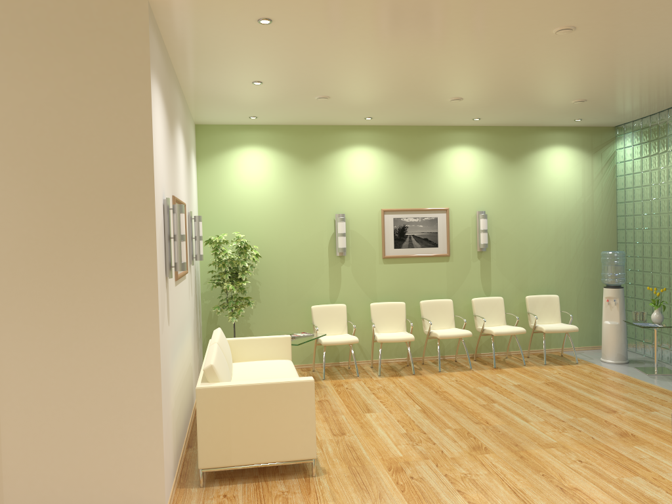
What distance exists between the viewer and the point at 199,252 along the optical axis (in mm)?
6210

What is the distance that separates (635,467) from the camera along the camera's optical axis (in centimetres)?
441

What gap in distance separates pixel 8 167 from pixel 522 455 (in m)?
4.28

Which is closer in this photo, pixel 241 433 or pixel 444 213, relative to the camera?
pixel 241 433

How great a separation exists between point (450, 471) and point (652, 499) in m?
1.36

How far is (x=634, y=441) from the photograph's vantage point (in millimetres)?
4955

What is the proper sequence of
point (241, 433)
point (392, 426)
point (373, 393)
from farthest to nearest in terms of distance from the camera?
point (373, 393) > point (392, 426) > point (241, 433)

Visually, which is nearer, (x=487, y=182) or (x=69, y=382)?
(x=69, y=382)

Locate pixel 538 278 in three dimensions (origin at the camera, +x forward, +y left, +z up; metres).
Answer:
(8.61, -3.00, -0.39)

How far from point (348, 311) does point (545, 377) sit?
269 cm

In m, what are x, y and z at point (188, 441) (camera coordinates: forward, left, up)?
(5.25, 1.33, -1.71)

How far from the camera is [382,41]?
4.63 m

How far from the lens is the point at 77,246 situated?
3.67 meters

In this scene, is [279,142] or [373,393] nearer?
[373,393]

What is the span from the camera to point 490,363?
8.01 m

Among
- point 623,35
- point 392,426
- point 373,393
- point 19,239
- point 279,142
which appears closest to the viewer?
point 19,239

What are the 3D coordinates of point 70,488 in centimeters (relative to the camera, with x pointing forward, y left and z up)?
(369, 168, -150)

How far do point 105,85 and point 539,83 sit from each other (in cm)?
437

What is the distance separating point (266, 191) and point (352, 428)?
3.66 m

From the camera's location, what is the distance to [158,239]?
3.84 metres

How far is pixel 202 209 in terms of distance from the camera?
7786 millimetres

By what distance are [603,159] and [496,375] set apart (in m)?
3.83

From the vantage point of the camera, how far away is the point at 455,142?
27.4 feet
